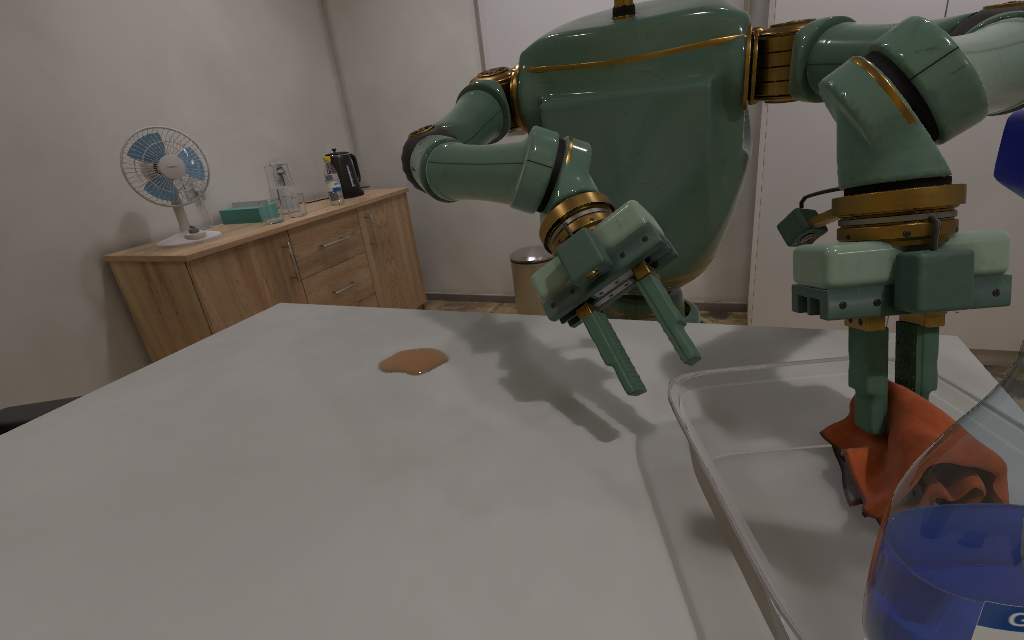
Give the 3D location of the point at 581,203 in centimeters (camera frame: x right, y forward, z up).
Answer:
(5.8, 41.3, 9.7)

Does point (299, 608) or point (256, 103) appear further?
point (256, 103)

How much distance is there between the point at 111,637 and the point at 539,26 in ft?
8.367

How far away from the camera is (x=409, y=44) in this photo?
2575 millimetres

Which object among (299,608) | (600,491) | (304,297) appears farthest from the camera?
(304,297)

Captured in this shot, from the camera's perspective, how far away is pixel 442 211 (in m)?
2.891

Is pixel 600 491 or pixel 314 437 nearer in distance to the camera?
pixel 600 491

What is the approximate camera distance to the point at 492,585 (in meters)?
0.311

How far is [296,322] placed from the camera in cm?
80.3

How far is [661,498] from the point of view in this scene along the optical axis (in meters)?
0.362

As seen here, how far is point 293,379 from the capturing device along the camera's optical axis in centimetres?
61.2

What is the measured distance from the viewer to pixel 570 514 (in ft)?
1.175

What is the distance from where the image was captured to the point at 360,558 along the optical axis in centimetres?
34.3

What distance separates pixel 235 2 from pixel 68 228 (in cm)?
125.0

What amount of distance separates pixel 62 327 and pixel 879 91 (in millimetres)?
2248

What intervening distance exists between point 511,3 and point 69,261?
6.764ft

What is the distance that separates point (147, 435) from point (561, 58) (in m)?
0.782

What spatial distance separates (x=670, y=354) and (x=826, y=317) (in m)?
0.247

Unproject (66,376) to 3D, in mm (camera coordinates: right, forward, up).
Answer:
(-1534, 1713, -195)

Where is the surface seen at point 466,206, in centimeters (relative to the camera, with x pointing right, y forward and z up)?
(-25.8, 281.9, 64.3)

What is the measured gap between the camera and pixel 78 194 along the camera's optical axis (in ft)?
5.639

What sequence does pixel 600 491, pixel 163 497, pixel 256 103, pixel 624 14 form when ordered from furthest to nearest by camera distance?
pixel 256 103 → pixel 624 14 → pixel 163 497 → pixel 600 491

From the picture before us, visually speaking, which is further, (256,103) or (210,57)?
(256,103)
